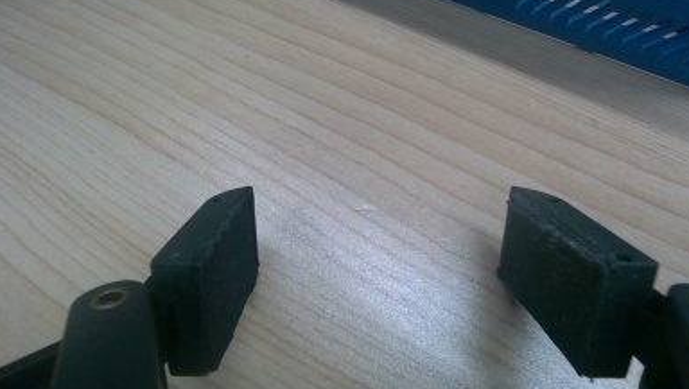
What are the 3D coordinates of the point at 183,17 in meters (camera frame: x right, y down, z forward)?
(-0.066, -0.073, 0.159)

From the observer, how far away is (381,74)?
0.465 feet

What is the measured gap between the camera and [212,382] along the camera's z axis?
94 millimetres

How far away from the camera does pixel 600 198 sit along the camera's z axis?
11.6 cm

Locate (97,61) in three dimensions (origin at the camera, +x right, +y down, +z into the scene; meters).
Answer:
(-0.093, -0.050, 0.147)

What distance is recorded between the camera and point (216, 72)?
0.471 ft

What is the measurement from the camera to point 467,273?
0.347ft

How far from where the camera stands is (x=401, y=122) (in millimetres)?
131

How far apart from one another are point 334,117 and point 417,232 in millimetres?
49

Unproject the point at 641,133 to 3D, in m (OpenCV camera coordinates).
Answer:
(0.098, -0.020, 0.127)

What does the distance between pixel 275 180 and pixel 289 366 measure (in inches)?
2.12

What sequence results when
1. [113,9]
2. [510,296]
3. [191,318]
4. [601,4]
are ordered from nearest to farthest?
[191,318] → [510,296] → [601,4] → [113,9]

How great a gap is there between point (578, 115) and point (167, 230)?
137mm

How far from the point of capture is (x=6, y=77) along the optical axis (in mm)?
142

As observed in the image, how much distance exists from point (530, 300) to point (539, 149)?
0.205 feet

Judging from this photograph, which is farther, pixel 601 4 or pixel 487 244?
pixel 601 4

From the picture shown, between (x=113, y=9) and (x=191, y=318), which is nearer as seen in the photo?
(x=191, y=318)

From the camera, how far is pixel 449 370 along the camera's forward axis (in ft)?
0.31

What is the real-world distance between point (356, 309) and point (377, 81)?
0.265 feet

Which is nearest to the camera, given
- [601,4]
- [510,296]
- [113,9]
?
[510,296]

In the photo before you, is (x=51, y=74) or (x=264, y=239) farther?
(x=51, y=74)

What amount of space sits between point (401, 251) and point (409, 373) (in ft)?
0.10

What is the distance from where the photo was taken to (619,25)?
0.439 ft
